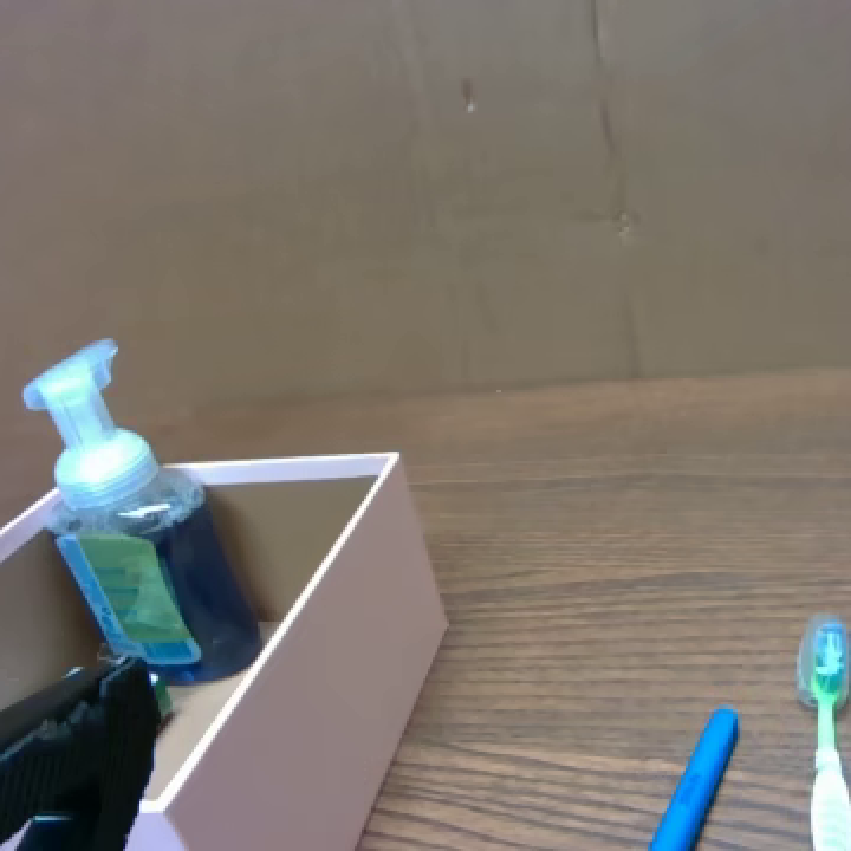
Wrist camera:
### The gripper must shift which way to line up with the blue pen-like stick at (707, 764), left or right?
Right.

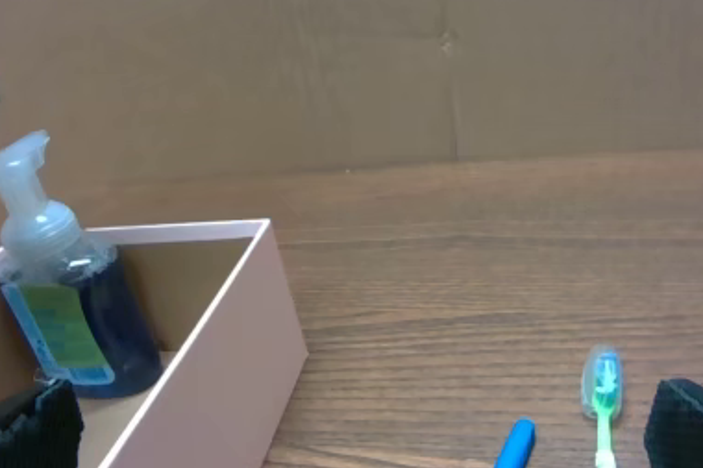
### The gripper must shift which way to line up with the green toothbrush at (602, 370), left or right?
Right.

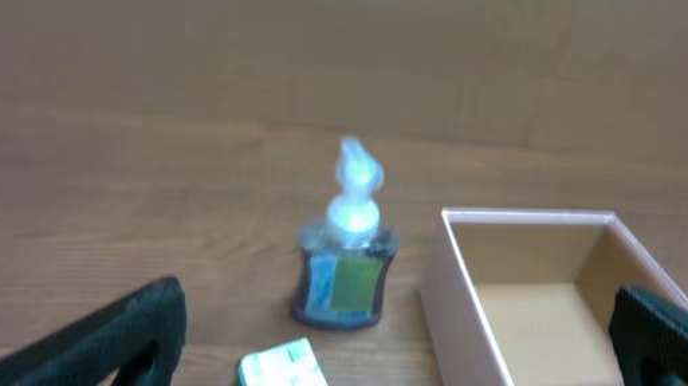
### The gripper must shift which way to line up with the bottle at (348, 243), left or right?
Left.

